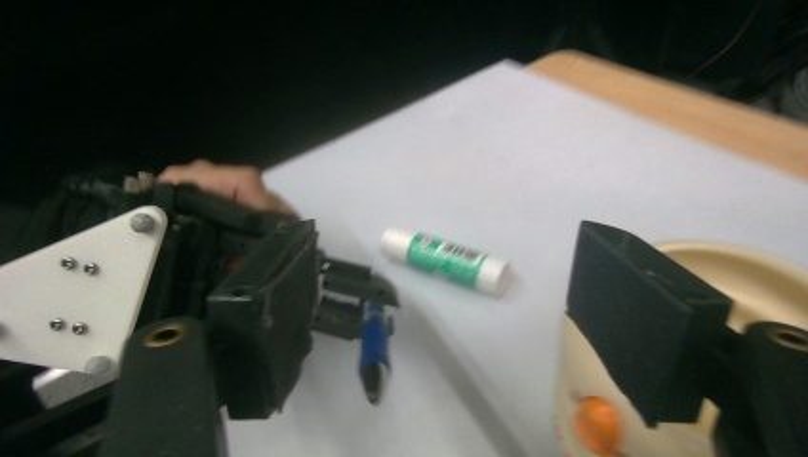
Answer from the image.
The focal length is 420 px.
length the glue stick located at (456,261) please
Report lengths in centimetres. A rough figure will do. roughly 10 cm
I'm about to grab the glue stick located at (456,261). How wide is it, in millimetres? roughly 24 mm
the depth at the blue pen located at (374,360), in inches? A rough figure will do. roughly 8 in
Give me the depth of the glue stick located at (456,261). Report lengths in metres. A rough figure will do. roughly 0.29 m
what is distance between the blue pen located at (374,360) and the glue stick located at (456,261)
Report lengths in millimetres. roughly 114 mm
